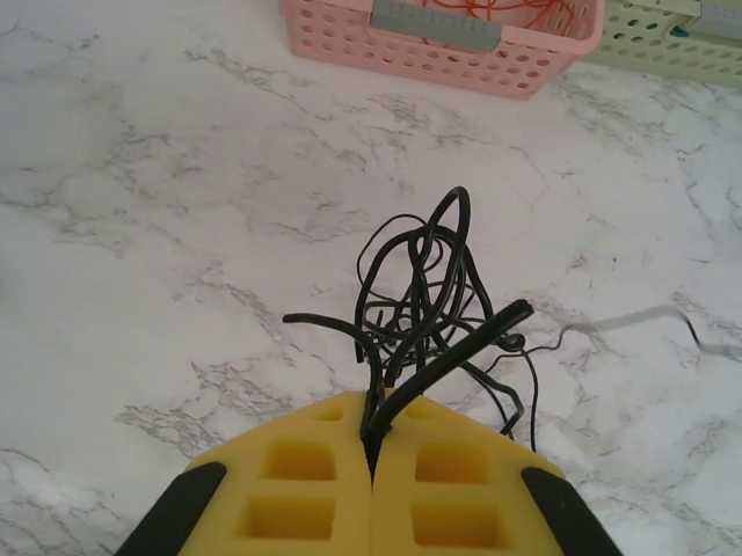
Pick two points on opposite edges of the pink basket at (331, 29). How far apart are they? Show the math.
Actual span ≈ 20.6 cm
Opposite edges: (291, 49), (593, 49)
Apparent span = 593 - 291 = 302 px
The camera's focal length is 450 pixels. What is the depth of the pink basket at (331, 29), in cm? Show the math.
Depth = focal length · actual span / apparent span = 450 · 20.6 / 302 = 30.7 cm
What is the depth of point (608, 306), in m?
0.34
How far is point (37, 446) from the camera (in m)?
0.28
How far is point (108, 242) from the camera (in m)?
0.30
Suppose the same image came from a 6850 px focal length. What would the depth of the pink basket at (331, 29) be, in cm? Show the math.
Depth = focal length · actual span / apparent span = 6850 · 20.6 / 302 = 467.3 cm
